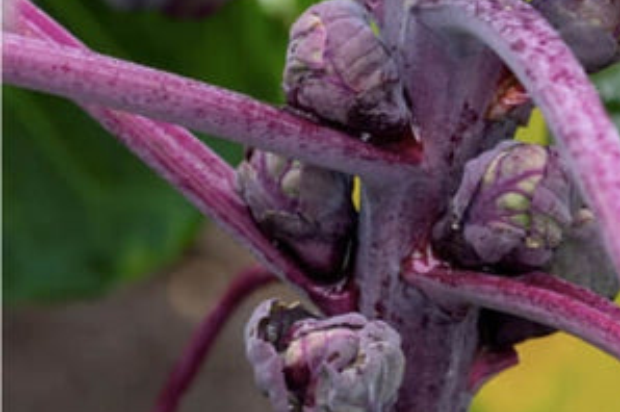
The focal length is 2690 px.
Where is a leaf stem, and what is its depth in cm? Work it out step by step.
Position in the image: (190, 169)
Edges: (15, 7), (344, 311)
Apparent span = sqrt((344 - 15)^2 + (311 - 7)^2) = 448 px
Actual span ≈ 9.1 cm
Depth = focal length * actual span / apparent span = 2690 * 9.1 / 448 = 54.6 cm
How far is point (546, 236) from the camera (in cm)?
52.9
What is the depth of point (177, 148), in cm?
54.9
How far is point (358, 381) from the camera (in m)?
0.52
